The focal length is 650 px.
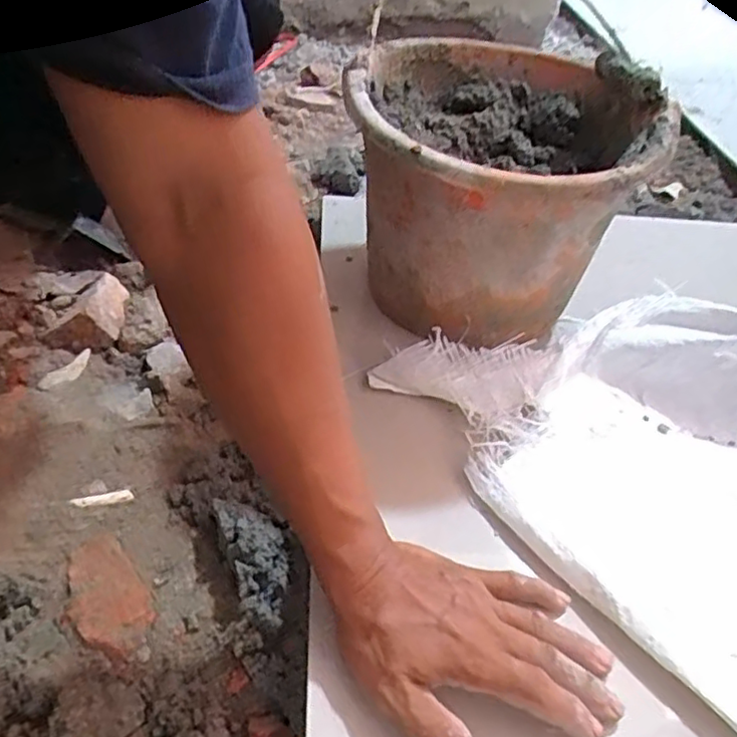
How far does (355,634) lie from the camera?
345 millimetres

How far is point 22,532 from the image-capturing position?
0.457m

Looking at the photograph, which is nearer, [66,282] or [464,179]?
[464,179]

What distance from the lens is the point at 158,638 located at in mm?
407

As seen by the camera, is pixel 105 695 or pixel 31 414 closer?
pixel 105 695

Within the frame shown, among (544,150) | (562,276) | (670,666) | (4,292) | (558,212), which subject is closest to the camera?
(670,666)

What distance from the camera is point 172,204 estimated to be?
278mm

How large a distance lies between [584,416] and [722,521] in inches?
4.91

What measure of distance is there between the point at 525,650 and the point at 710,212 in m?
0.705

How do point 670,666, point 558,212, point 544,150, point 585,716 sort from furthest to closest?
point 544,150
point 558,212
point 670,666
point 585,716

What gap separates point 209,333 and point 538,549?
0.250 metres

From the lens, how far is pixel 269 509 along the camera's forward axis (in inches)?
18.36

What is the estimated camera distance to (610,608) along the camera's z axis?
0.383 m

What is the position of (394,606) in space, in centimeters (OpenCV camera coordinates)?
(1.4, 12.7, 34.6)

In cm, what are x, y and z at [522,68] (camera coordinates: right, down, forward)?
(15.1, -29.4, 63.7)

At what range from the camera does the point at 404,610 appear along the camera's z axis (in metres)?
0.344

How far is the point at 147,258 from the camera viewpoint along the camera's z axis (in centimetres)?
30.1

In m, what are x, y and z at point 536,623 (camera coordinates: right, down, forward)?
(0.094, 0.142, 0.362)

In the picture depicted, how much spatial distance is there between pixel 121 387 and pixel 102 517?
143mm

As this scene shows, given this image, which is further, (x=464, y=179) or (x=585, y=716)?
(x=464, y=179)

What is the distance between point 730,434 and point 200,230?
43.6 cm

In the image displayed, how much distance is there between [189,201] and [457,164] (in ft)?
0.651

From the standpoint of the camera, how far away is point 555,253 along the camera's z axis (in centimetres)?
47.2
